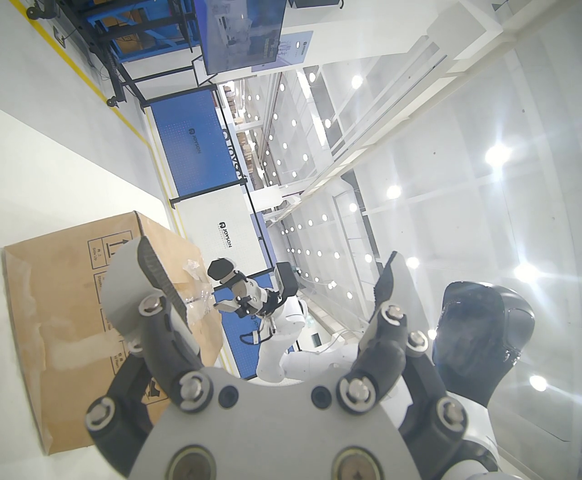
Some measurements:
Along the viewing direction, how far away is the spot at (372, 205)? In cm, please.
The spot at (372, 205) has a depth from the camera of 516.6 centimetres.
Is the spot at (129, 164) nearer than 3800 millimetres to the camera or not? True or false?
True.
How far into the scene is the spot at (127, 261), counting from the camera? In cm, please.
The spot at (127, 261) appears at a camera distance of 8.9 centimetres.
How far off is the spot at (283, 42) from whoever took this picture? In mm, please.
The spot at (283, 42) is at a depth of 2619 millimetres.
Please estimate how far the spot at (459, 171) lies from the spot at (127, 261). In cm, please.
Between the spot at (459, 171) and the spot at (127, 261), the distance is 492.2 centimetres.
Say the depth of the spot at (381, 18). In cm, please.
Measured from the camera, the spot at (381, 18) is 257.4 centimetres away.
